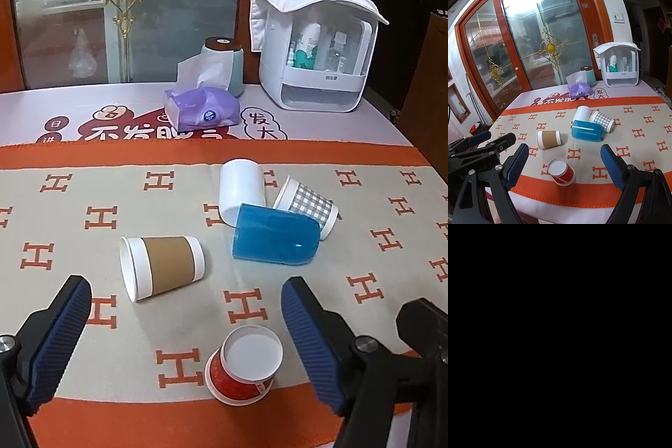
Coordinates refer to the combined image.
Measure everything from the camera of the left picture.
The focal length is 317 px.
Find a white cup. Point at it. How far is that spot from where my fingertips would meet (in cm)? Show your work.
Where the fingertips would meet: pixel (187, 276), depth ≈ 13.1 cm
White cup: pixel (240, 189), depth ≈ 44.3 cm
Forward = object depth − fingertip depth = 44.3 − 13.1 = 31.2 cm
Right of the fingertips ≈ 7.4 cm
Down from the fingertips ≈ -4.1 cm
Total distance = √(forward² + right² + down²) = √(31.2² + 7.4² + (-4.1)²) = 32.3 cm
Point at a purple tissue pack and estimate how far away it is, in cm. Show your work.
Position in the image: (202, 110)
Edges: (199, 86), (205, 129)
Apparent size = √((205 − 199)² + (129 − 86)²) = 43 px
Actual size ≈ 9.0 cm
Distance from the camera = focal length × actual size / apparent size = 317 × 9.0 / 43 = 66.3 cm
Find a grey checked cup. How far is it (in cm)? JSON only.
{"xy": [307, 207], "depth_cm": 41.1}
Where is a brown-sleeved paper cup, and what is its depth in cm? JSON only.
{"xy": [160, 265], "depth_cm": 33.6}
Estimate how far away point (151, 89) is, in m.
0.795
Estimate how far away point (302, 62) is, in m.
0.664
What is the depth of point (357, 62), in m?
0.654
